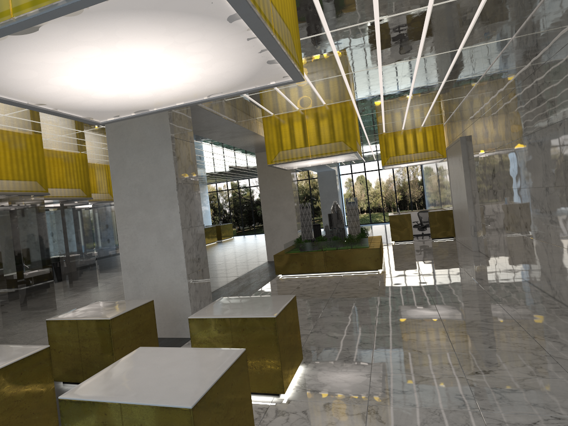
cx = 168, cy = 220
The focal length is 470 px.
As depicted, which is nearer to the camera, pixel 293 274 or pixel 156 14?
pixel 156 14

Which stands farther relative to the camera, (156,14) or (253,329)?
(253,329)

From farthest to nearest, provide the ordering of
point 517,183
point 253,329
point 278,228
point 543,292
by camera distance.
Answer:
point 278,228, point 517,183, point 543,292, point 253,329

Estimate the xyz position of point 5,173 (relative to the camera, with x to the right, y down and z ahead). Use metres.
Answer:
(-4.89, -1.41, 14.21)

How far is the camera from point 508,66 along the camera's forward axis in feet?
38.0

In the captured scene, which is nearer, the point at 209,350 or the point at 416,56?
the point at 209,350

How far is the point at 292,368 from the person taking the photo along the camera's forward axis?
691cm

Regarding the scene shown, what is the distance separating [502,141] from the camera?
13.0 m

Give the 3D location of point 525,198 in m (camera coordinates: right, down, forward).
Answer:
(8.64, -0.52, 11.47)

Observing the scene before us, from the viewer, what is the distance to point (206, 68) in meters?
5.02

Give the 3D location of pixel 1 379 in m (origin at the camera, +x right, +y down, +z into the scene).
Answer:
(-1.89, 1.80, 5.35)

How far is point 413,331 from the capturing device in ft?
29.2

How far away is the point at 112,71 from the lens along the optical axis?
15.7 feet

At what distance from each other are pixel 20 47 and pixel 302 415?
5186 mm

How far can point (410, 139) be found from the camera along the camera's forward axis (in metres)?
24.9

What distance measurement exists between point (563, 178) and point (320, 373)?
617 centimetres

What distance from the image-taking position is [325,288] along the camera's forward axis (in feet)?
47.1

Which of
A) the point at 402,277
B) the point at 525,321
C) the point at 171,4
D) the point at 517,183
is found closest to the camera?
the point at 171,4

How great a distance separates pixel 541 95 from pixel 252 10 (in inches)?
358

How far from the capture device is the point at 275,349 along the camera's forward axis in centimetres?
637

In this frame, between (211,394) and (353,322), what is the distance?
7.00 m

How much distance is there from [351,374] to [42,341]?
7.25 metres

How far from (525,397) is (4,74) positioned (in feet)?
22.7
